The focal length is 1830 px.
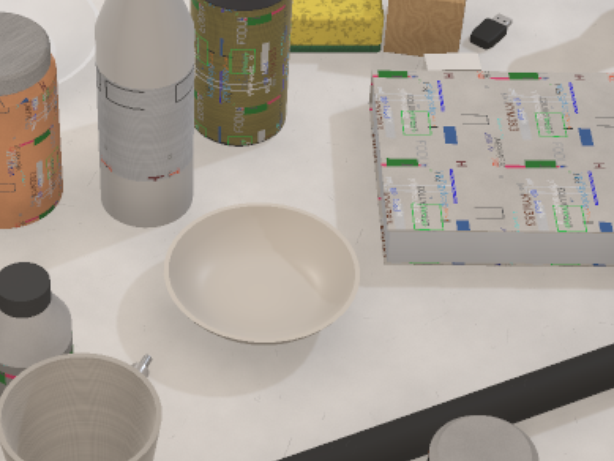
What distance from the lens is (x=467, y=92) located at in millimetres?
1237

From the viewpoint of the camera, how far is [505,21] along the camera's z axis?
1.335 metres

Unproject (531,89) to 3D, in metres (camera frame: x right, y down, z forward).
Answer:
(0.152, -0.096, 1.243)

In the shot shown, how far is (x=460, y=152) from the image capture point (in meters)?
1.193

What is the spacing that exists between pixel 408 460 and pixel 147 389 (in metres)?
0.167

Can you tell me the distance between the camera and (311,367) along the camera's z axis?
1.093 m

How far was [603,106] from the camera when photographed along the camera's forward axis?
1.233m

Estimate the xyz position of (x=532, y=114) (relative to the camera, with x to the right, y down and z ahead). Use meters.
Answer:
(0.150, -0.077, 1.224)

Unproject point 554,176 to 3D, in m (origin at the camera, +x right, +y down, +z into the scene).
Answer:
(0.159, -0.035, 1.181)

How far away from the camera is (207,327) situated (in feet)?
3.531

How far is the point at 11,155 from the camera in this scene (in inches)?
43.88

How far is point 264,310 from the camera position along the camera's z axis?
1.119m

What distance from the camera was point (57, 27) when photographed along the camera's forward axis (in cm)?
130.3
